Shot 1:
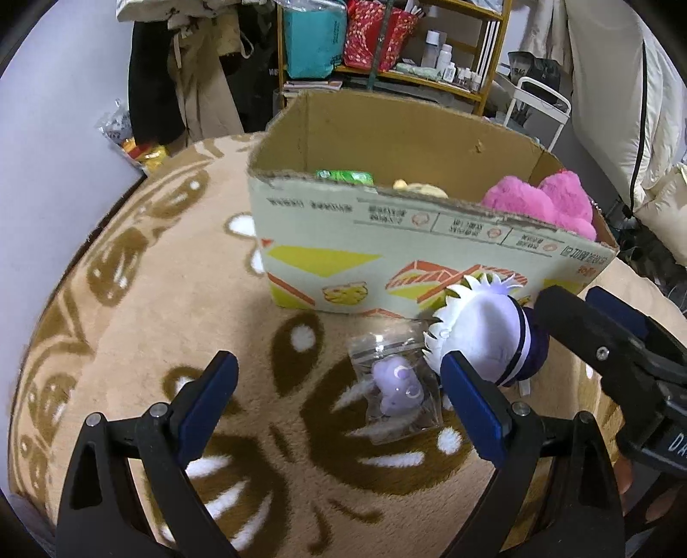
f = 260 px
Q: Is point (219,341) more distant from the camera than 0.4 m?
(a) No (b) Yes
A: (a)
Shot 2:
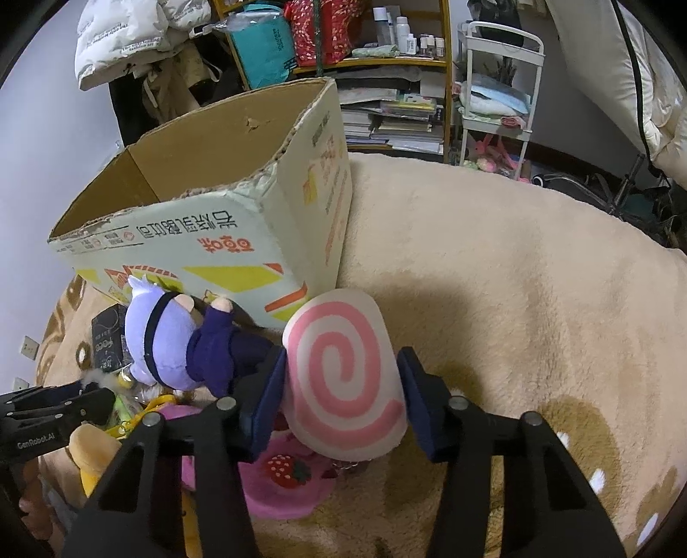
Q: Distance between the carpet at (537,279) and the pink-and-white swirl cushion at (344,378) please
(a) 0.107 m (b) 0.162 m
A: (b)
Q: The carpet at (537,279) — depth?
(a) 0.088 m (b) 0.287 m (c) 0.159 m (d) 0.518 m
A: (c)
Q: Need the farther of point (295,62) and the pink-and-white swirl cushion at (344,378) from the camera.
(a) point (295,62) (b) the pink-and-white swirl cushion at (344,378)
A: (a)
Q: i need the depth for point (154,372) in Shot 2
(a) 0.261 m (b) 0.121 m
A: (b)
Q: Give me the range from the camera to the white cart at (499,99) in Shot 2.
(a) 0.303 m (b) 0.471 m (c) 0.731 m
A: (b)
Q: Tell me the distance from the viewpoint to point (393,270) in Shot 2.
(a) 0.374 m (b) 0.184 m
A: (b)
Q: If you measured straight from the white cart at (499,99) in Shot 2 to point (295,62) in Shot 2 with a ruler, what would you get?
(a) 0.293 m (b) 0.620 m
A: (b)
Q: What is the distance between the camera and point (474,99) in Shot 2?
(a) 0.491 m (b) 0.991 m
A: (a)
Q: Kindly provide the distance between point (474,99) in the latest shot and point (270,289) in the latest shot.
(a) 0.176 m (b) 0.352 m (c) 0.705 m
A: (c)
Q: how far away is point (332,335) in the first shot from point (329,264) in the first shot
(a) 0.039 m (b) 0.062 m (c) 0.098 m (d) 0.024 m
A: (b)
